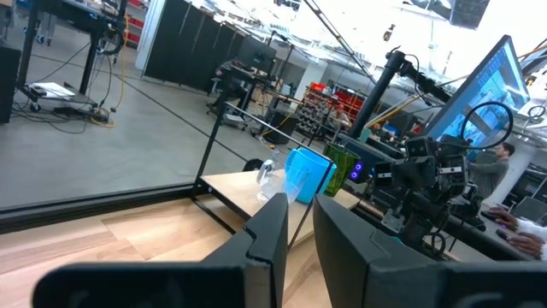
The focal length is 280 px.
Q1. the surface at 289,186 vs the surface at 415,14, which is further away
A1. the surface at 415,14

Q2. From the camera, how far is the surface at 349,281?
A2. 6.9 cm

Q3. how far away is the surface at 273,36 from the camera in this shot
A3. 482.9 cm

Q4. If I'm looking through this camera, how far away is the surface at 480,97?
A4. 101.1 cm

Q5. Please determine how far apart the surface at 279,20 and the surface at 349,281 are.
A5. 531.7 cm

Q6. Which is more close to camera, the surface at 453,146 or the surface at 279,20?
A6. the surface at 453,146

Q7. Not the pixel distance, the real one: how far is the surface at 453,146 from the surface at 415,14?
A7. 448.2 cm

Q8. Distance of the surface at 273,36 relative to the surface at 289,186?
A8. 480.1 cm

